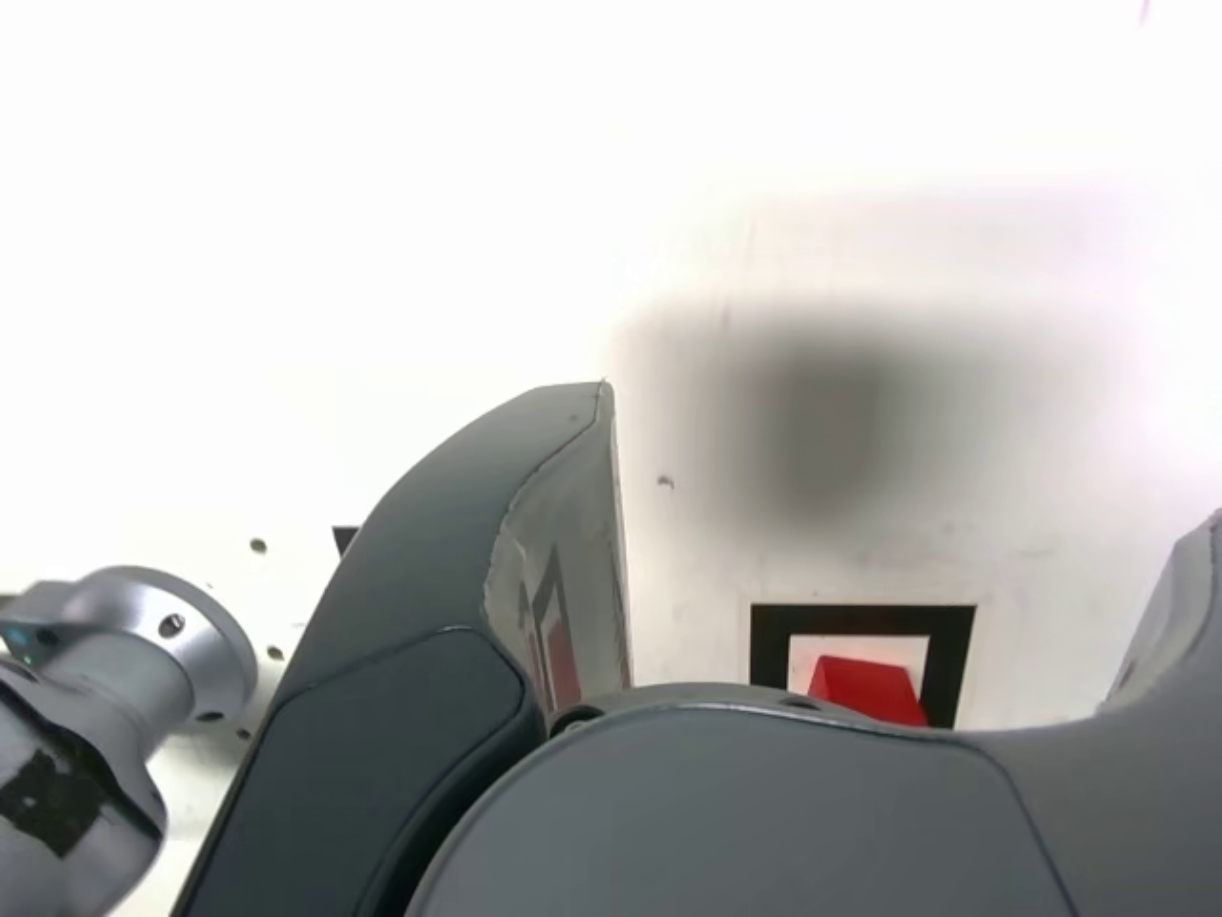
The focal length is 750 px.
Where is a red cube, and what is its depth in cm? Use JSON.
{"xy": [871, 686], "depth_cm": 33.4}
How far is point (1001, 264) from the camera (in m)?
0.260
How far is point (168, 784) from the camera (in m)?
0.444
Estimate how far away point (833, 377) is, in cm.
28.5
